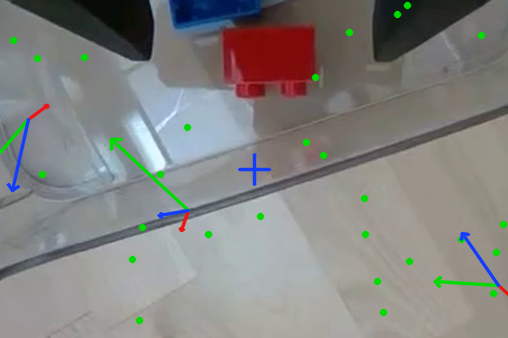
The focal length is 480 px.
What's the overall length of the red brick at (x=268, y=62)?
3 centimeters
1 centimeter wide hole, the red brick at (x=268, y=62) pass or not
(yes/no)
no
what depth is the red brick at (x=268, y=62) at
17 centimeters
